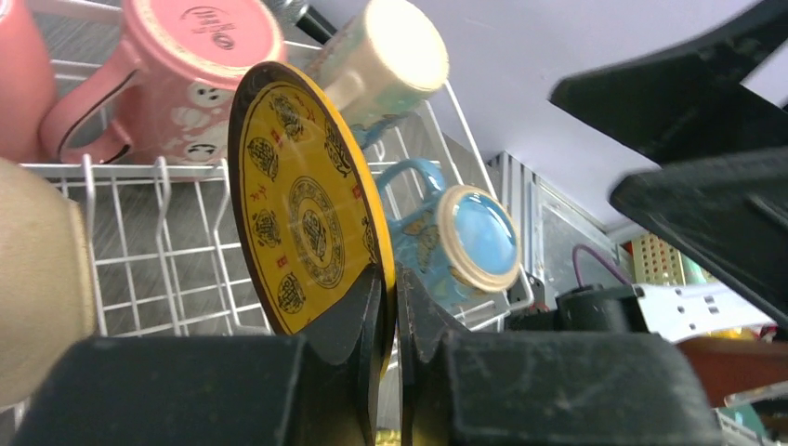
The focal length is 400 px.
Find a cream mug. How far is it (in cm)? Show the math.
Pixel: (378, 69)
Edge pixels: (346, 24), (414, 106)
Size in the image = sqrt((414 - 346)^2 + (106 - 24)^2) = 107 px
True size: about 7.1 cm
Distance from the camera = focal length * true size / size in the image = 400 * 7.1 / 107 = 26.5 cm
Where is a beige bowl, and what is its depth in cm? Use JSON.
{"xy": [47, 307], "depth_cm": 14.2}
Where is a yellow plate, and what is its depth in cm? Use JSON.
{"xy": [308, 206], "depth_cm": 19.3}
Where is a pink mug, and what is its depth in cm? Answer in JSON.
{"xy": [192, 44], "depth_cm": 20.8}
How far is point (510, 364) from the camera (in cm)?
3.3
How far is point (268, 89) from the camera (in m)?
0.177
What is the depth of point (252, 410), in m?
0.031
